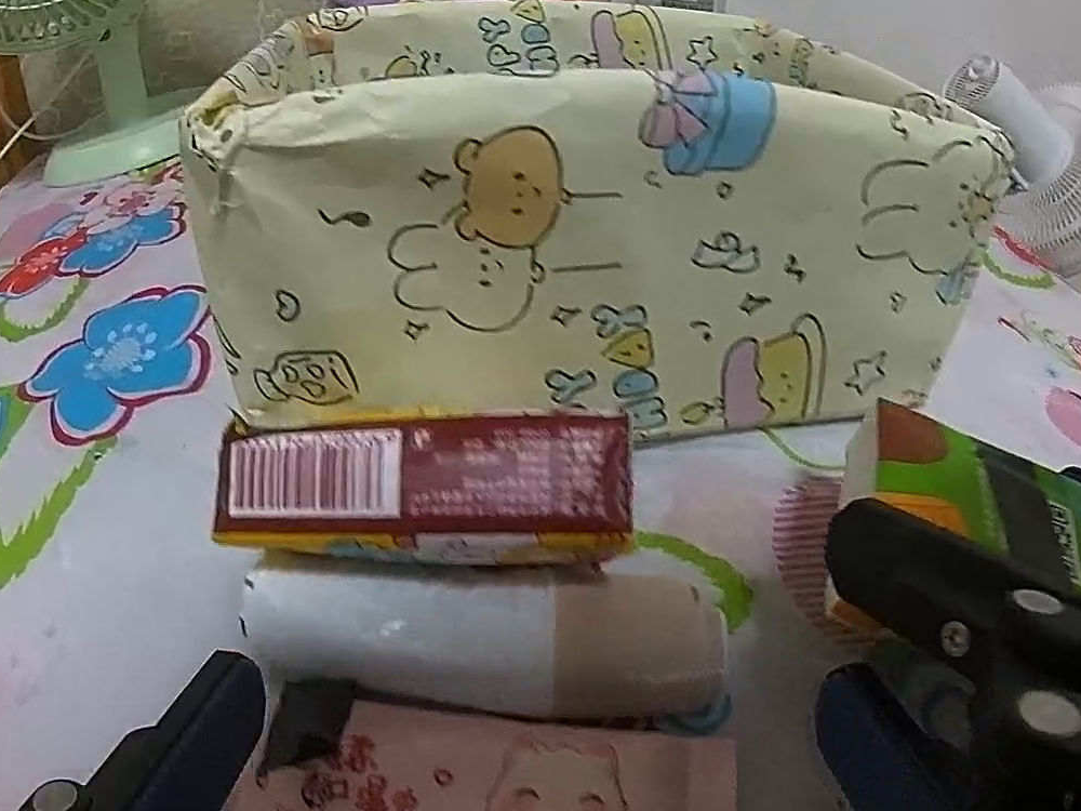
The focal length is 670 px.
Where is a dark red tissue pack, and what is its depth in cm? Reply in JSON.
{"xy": [423, 487], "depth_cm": 10.6}
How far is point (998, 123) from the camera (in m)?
0.526
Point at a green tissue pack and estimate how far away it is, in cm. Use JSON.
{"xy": [1016, 514], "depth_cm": 11.0}
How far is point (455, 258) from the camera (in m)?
0.123
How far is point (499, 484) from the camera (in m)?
0.106
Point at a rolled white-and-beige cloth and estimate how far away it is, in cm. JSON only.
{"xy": [488, 643], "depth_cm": 12.0}
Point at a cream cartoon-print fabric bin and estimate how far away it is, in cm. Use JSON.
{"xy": [585, 254], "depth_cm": 12.7}
